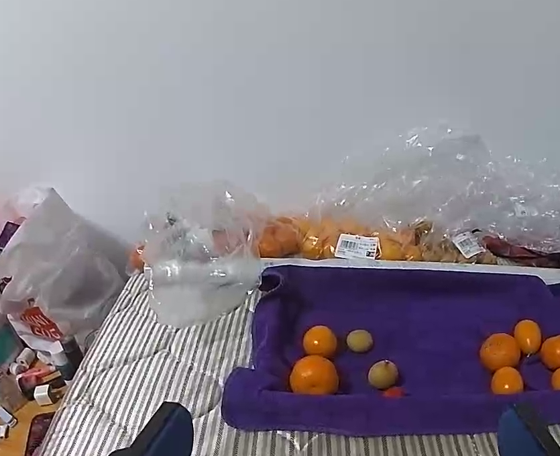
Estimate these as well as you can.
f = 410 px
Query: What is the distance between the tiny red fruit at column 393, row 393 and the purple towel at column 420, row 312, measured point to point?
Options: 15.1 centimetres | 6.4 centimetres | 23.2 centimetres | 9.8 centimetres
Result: 15.1 centimetres
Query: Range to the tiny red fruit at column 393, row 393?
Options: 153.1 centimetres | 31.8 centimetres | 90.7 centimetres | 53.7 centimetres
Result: 31.8 centimetres
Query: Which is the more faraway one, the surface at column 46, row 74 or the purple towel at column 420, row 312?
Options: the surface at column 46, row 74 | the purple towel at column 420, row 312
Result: the surface at column 46, row 74
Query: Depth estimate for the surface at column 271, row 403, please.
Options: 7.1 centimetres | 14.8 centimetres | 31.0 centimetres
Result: 31.0 centimetres
